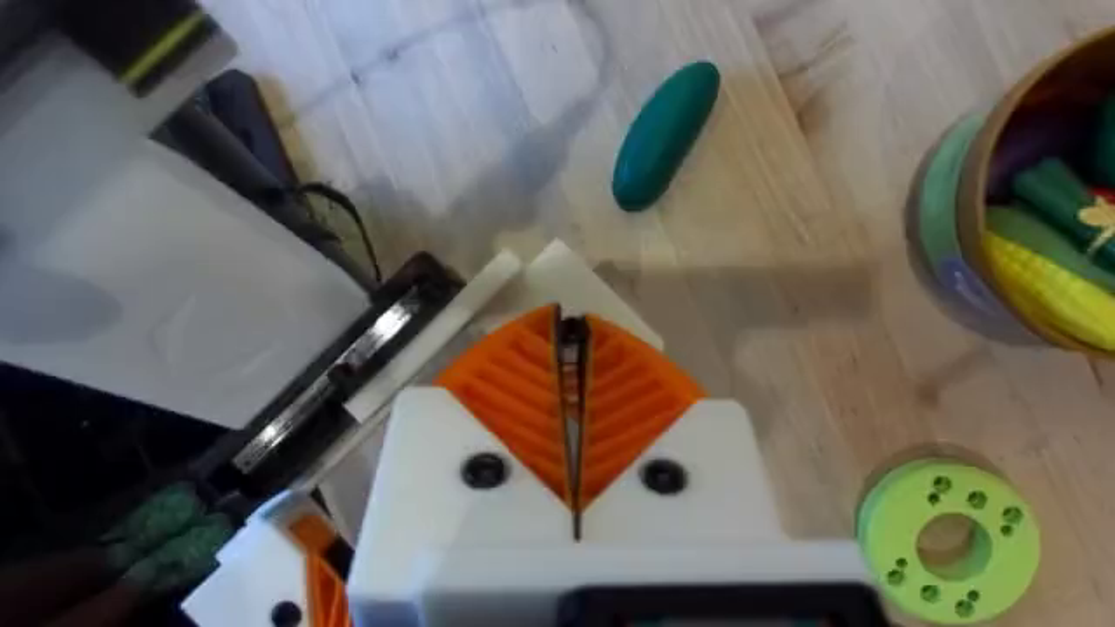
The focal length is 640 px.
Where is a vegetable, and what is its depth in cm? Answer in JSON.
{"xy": [664, 134], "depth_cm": 34.1}
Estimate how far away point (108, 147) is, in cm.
13.0
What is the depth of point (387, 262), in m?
0.395
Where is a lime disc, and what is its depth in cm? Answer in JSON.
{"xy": [945, 526], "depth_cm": 35.9}
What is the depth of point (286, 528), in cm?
21.4
